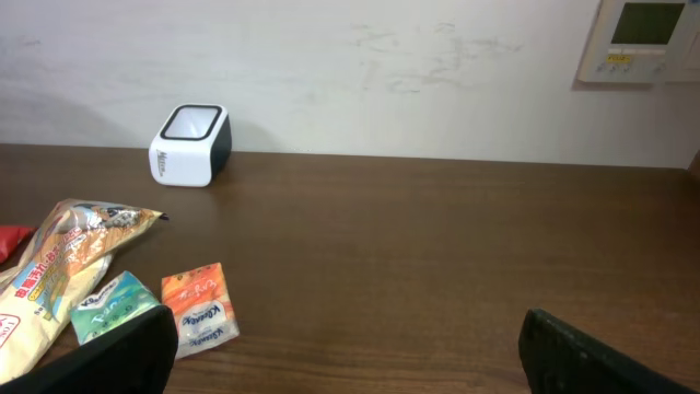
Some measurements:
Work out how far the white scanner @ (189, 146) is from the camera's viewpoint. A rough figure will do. 49 centimetres
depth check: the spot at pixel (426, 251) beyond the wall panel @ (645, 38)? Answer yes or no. no
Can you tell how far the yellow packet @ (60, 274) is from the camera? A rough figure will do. 30 centimetres
